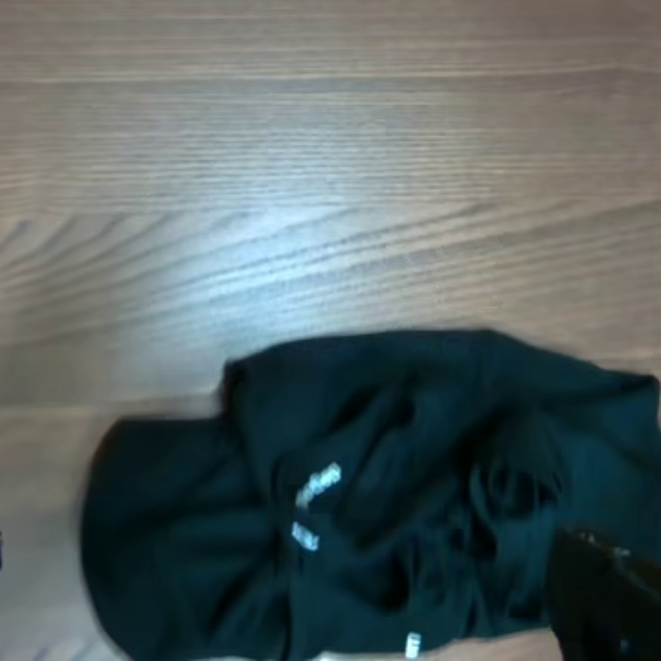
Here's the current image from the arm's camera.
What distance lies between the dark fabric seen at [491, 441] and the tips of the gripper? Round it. 13 inches.
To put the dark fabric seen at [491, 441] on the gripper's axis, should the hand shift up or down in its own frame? Down.
